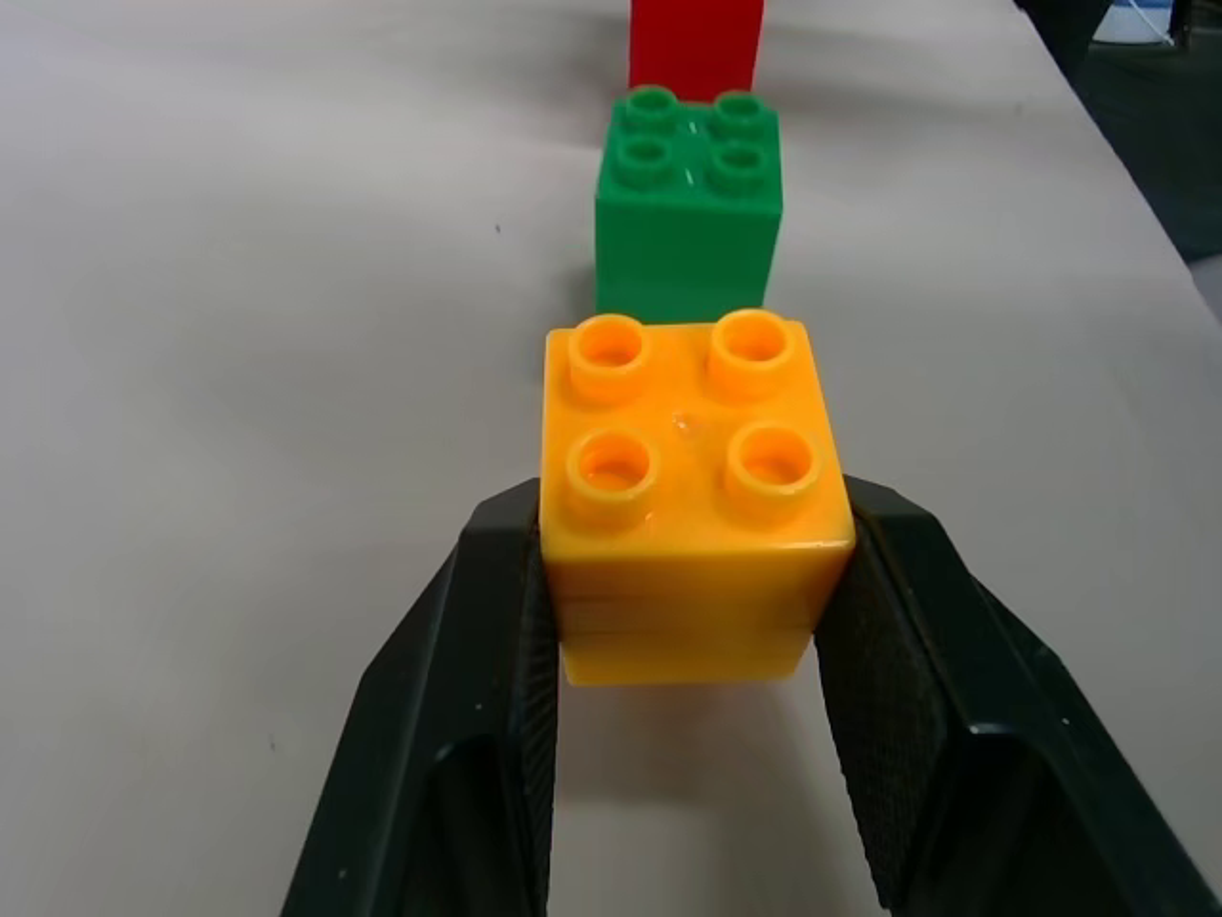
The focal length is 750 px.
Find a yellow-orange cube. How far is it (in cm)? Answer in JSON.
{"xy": [697, 520], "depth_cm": 7.7}
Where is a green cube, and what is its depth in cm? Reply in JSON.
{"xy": [690, 180], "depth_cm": 13.1}
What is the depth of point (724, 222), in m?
0.129
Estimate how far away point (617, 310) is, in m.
0.147
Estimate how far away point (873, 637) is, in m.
0.072
